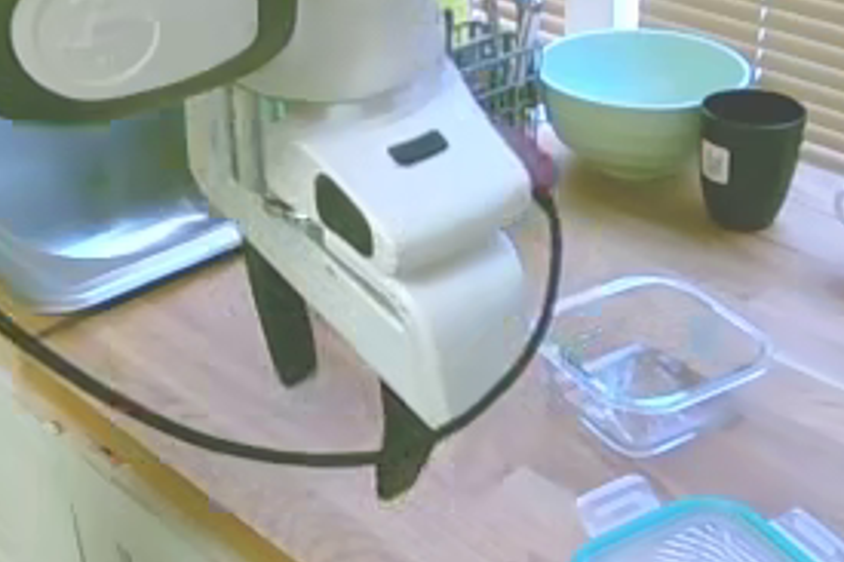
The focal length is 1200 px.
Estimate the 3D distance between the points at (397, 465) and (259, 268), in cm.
11.3
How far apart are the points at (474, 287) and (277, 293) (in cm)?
16.2
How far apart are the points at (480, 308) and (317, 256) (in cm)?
8.7
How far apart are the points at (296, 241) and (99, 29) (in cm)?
17.0
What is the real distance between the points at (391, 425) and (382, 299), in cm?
7.5
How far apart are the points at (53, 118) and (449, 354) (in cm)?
15.5
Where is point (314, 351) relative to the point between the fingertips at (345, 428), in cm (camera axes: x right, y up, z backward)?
-1.7, 3.6, -1.7
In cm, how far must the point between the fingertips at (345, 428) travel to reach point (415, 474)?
5.0
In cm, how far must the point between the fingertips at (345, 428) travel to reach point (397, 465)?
6.0
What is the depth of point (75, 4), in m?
0.325
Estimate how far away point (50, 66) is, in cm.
33.3
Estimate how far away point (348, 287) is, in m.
0.467
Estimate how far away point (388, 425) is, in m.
0.507
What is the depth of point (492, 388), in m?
0.450
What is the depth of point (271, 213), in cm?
50.0
